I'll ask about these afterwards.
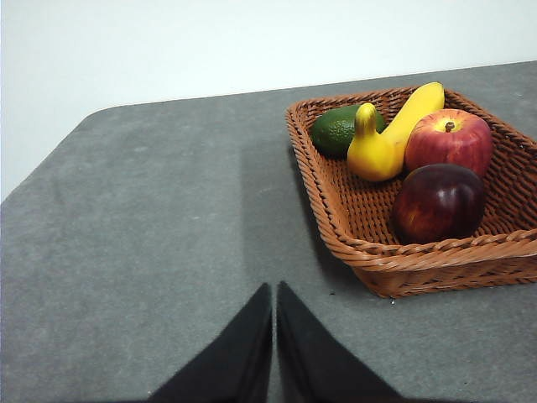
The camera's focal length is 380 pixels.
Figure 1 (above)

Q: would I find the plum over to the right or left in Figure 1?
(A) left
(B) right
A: B
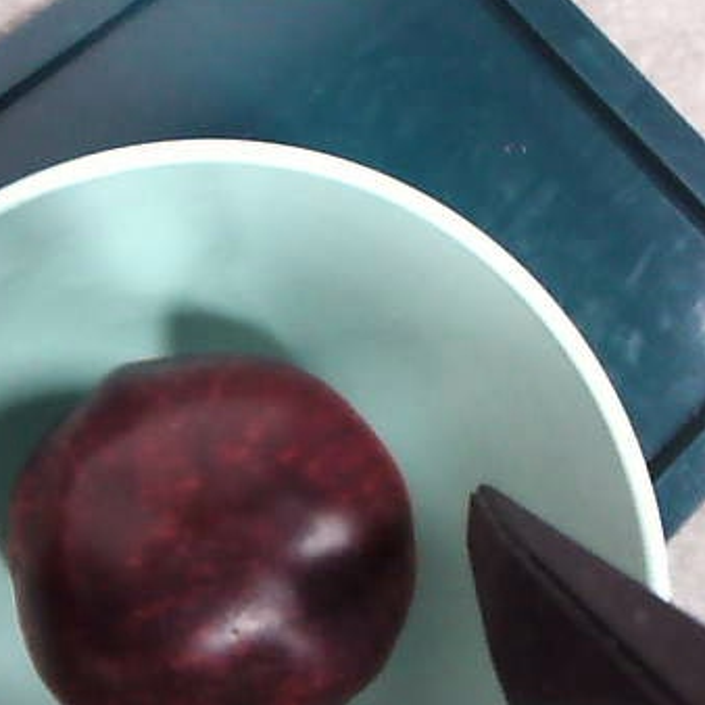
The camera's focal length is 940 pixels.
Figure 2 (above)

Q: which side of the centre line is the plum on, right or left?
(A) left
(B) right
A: A
